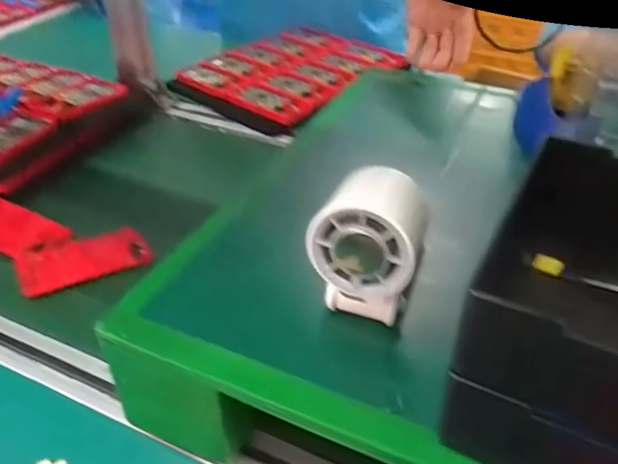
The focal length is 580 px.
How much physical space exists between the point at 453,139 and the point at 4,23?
3.061 feet

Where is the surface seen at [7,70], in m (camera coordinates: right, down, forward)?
(-0.432, -0.231, 0.824)

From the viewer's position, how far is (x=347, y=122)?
1.994 feet

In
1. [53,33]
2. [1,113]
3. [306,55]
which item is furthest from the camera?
[53,33]

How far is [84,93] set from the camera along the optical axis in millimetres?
767

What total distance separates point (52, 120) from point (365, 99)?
379 mm

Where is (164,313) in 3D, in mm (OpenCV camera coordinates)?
(-99, 56, 394)

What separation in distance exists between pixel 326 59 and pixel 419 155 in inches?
16.44

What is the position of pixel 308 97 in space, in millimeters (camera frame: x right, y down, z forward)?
(-1, -194, 828)

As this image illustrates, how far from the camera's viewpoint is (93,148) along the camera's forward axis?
772 mm

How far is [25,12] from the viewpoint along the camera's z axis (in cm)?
112.6

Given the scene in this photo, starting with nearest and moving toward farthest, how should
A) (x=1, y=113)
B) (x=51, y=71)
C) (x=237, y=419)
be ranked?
(x=237, y=419), (x=1, y=113), (x=51, y=71)

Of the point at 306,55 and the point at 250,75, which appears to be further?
the point at 306,55

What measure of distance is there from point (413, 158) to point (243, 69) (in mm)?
419

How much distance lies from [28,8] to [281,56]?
55.6 cm

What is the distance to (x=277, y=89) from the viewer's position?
0.85 m

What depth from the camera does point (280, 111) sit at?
2.627 feet

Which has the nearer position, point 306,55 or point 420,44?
point 420,44

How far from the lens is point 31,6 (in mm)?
1138

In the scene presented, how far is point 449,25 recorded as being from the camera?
25.10 inches

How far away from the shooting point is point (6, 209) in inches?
25.18

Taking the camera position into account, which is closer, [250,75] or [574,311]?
[574,311]

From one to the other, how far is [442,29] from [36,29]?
2.908 feet
